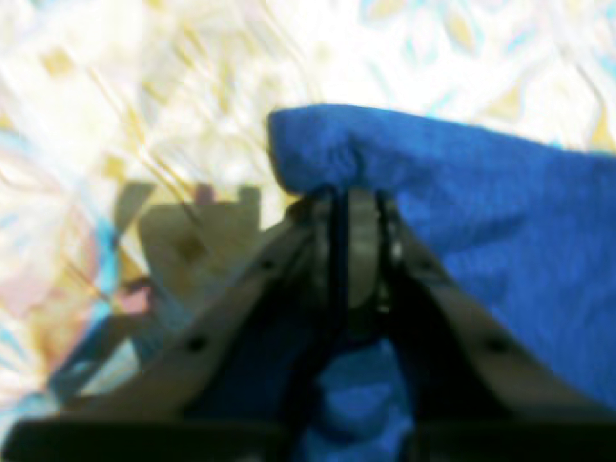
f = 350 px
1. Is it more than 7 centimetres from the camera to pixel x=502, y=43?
yes
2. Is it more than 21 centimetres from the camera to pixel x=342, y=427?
no
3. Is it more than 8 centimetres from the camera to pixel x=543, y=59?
yes
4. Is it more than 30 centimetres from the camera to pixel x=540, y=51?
no
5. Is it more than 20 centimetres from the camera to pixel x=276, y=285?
no
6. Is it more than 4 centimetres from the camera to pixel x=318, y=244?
yes
